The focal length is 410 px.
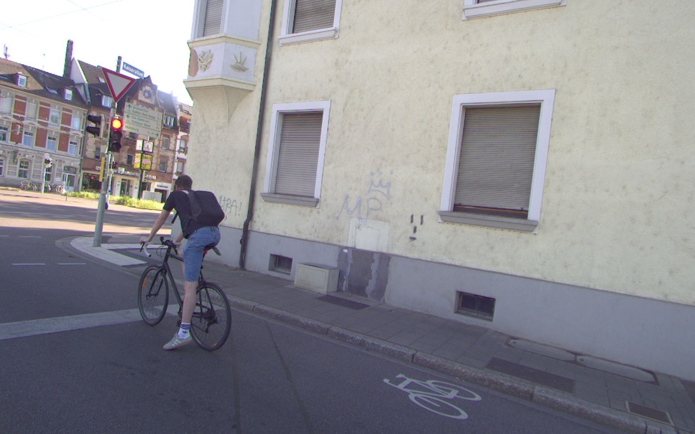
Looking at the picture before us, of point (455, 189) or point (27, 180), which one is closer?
point (455, 189)

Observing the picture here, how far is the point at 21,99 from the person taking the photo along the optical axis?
157ft

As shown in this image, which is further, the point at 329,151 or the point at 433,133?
the point at 329,151

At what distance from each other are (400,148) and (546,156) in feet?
7.73

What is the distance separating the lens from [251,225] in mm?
9056

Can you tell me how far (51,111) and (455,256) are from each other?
198 feet

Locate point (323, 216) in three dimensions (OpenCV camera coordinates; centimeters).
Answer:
(-47, 0, 806)

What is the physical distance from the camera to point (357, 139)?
7750 millimetres

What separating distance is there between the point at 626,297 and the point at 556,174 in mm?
1854

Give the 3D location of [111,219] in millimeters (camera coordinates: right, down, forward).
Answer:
(-11216, 121, 19205)

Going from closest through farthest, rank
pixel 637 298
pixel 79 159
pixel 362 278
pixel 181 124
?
1. pixel 637 298
2. pixel 362 278
3. pixel 79 159
4. pixel 181 124

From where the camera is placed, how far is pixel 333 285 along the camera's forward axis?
7.51 metres

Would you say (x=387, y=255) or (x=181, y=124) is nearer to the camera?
(x=387, y=255)

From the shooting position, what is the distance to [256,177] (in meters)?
9.01

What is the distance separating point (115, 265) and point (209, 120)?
389 cm

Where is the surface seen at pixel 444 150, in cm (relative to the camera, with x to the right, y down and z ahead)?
(164, -108, 690)

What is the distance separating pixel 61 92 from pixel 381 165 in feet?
198

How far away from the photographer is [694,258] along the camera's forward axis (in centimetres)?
518

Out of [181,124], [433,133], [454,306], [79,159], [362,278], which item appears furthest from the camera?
[181,124]

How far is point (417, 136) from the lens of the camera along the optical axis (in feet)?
23.5

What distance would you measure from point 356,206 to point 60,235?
9.23m

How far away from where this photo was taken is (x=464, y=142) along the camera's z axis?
6916 millimetres

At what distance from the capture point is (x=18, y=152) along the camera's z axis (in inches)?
1886
